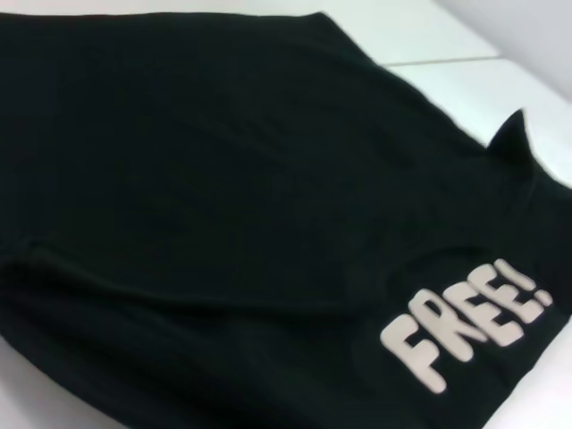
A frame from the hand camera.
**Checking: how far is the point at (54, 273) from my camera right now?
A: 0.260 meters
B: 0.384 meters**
A

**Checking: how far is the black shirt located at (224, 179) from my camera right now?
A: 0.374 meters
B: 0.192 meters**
A

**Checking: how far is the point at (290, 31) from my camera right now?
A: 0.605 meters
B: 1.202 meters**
A

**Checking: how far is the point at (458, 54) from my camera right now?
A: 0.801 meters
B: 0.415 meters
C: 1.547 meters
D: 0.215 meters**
A

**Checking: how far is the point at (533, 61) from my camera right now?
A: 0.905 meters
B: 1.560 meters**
A

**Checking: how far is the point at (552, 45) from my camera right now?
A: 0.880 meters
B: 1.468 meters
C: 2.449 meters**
A

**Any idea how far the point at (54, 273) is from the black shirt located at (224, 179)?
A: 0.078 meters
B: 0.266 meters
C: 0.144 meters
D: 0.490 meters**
C

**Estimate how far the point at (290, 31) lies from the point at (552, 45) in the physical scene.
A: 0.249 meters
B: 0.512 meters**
B

